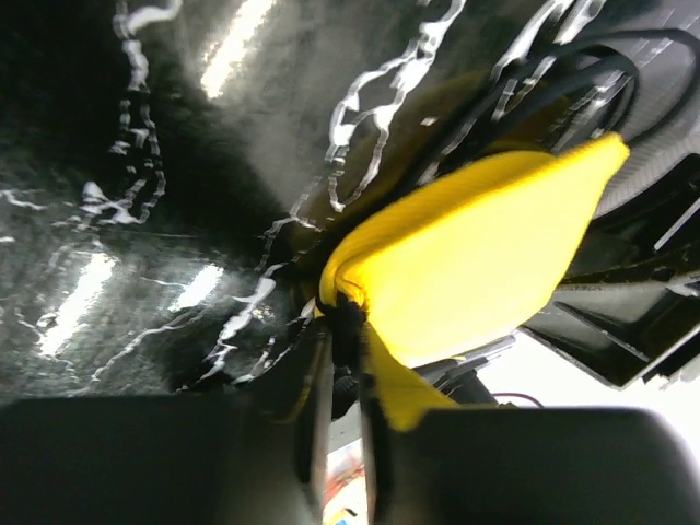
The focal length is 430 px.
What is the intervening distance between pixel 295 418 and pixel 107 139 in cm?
5.6

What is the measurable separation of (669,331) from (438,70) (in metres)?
0.175

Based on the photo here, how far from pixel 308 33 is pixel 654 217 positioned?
0.217 meters

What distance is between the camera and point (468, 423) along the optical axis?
3.7cm

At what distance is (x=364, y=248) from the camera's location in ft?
0.406

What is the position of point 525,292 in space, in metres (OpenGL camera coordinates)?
(0.067, -0.010, -0.165)

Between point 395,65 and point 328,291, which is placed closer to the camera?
point 395,65

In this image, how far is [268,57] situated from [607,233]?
218 millimetres

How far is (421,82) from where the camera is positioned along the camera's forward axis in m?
0.101

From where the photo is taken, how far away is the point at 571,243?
6.11 inches

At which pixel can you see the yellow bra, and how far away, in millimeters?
[470, 264], 139 millimeters

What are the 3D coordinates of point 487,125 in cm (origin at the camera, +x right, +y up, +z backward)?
(4.3, 4.5, -13.4)

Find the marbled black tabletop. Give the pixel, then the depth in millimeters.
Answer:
(111, 219), 79 millimeters

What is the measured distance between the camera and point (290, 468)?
2.90 inches

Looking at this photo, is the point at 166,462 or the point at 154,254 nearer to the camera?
the point at 166,462

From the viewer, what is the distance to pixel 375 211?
13.4 centimetres

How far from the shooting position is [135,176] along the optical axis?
7.5 cm

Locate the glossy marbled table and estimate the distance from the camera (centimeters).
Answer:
(132,219), 8.2 centimeters

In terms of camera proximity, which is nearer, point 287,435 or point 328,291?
point 287,435

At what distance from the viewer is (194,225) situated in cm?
9.2
